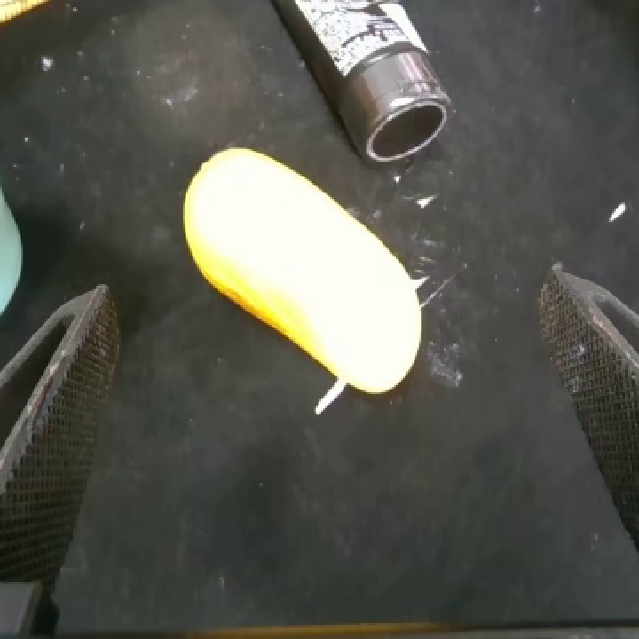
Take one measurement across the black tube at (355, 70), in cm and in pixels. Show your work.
Actual size ≈ 5.1 cm
Edges: (322, 89), (418, 36)
Size in pixels = √((418 - 322)² + (89 - 36)²) = 110 px
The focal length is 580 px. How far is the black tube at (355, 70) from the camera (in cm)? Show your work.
Distance from the camera = focal length · actual size / size in pixels = 580 · 5.1 / 110 = 26.9 cm
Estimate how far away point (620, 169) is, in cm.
34.5
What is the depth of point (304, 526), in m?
0.24
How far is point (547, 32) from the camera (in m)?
0.35
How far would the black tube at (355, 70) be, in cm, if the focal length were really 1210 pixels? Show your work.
Distance from the camera = focal length · actual size / size in pixels = 1210 · 5.1 / 110 = 56.1 cm
